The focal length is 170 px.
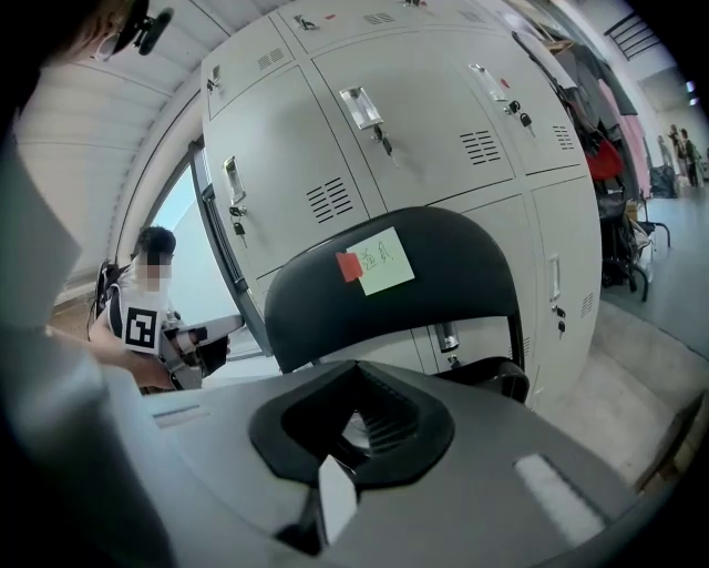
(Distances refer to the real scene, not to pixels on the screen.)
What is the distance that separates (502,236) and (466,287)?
0.460ft

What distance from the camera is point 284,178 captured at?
0.854 feet

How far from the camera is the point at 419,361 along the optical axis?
31.6cm

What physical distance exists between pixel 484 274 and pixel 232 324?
38.3 centimetres

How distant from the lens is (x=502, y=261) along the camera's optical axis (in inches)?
7.62

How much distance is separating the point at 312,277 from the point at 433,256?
0.184 metres

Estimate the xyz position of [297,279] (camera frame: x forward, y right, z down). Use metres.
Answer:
(0.270, -0.102, -0.002)

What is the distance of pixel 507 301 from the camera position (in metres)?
0.192

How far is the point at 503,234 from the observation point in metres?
0.236

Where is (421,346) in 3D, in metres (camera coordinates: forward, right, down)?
(0.307, 0.125, 0.132)

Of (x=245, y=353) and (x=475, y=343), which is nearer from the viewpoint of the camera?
(x=475, y=343)

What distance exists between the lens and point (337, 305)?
0.852 feet

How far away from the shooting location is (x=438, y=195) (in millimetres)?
239

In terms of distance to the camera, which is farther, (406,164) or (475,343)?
(475,343)

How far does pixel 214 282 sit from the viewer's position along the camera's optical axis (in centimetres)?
122.1

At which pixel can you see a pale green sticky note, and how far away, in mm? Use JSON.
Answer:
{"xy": [384, 261], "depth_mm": 230}

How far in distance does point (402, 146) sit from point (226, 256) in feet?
4.807

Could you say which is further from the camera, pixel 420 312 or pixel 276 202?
pixel 276 202
